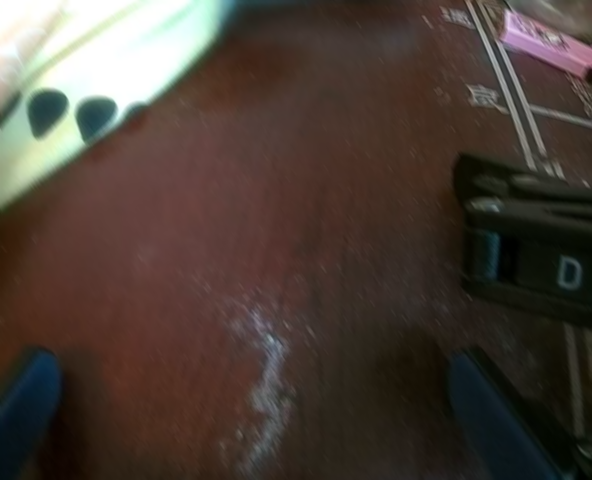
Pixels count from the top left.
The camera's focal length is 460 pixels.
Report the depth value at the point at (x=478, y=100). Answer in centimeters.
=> 18
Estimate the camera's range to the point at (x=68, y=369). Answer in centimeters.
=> 11
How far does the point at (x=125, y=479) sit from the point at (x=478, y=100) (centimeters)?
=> 18
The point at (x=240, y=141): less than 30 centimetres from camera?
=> yes
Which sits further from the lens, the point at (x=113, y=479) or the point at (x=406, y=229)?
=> point at (x=406, y=229)
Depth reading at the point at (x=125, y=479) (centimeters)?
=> 10
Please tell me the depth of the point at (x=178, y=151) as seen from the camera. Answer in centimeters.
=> 15
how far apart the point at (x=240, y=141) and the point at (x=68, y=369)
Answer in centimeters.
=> 9
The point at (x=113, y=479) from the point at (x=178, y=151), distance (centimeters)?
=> 11
